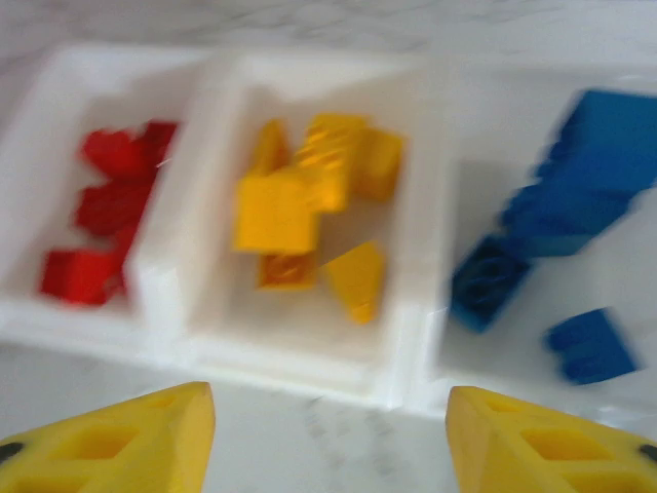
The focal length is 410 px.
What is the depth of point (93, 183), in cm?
28.7
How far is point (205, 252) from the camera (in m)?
0.219
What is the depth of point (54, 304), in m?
0.221
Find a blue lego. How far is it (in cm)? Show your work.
Pixel: (587, 343)
Edge pixels: (561, 367), (619, 335)
Size in the image = sqrt((619 - 561)^2 + (367 - 335)^2) = 66 px
Actual size: about 3.1 cm
Distance = focal length * actual size / size in the image = 410 * 3.1 / 66 = 19.3 cm
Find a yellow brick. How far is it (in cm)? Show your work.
Pixel: (354, 274)
Edge pixels: (347, 252), (378, 309)
Size in the image = sqrt((378 - 347)^2 + (309 - 252)^2) = 65 px
Actual size: about 3.6 cm
Distance = focal length * actual size / size in the image = 410 * 3.6 / 65 = 22.7 cm
